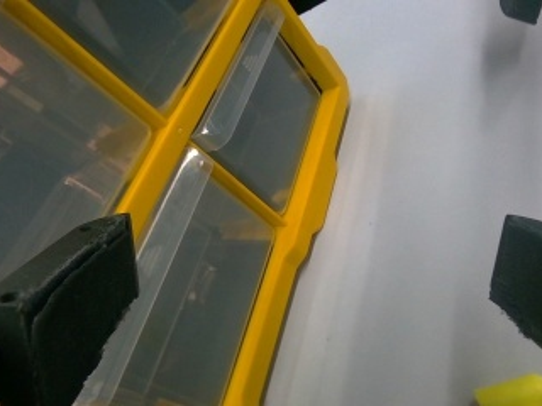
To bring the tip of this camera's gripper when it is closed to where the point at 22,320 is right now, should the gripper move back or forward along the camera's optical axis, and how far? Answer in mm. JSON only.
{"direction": "back", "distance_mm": 59}

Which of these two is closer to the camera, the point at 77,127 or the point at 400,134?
the point at 77,127

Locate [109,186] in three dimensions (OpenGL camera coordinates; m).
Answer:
(-0.068, 0.007, -0.156)

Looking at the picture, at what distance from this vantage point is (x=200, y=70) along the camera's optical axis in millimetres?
193

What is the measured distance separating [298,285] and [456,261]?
0.094 metres

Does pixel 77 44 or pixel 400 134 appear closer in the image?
pixel 77 44

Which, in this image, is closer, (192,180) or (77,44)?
(77,44)

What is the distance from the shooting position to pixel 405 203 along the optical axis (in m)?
0.215

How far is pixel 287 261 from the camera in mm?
220

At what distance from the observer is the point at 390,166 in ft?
0.780

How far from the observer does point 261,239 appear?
0.221 metres

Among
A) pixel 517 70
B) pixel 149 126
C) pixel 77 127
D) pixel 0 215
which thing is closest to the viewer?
pixel 0 215

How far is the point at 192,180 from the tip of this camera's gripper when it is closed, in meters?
0.083

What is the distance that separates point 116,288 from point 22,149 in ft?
0.283

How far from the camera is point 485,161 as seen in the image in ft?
0.645

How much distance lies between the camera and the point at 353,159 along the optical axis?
0.263 m

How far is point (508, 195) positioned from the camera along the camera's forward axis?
0.179m

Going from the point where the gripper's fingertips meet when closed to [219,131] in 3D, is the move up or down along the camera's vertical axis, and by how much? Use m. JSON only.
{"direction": "up", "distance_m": 0.044}

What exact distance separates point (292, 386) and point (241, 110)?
151 millimetres

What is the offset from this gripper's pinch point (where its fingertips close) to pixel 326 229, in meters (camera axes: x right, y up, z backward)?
(0.024, -0.010, -0.131)

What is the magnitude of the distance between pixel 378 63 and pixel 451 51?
0.201 feet

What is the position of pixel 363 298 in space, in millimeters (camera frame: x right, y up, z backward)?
(51, -52, -199)

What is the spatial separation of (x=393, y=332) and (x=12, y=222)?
168 millimetres

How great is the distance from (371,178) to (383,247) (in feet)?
0.178

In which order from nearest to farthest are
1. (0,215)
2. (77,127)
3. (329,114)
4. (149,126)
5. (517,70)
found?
1. (0,215)
2. (77,127)
3. (149,126)
4. (517,70)
5. (329,114)

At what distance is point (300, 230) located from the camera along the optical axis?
0.226 meters

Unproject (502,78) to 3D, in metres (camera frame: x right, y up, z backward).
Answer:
(0.141, 0.076, -0.219)
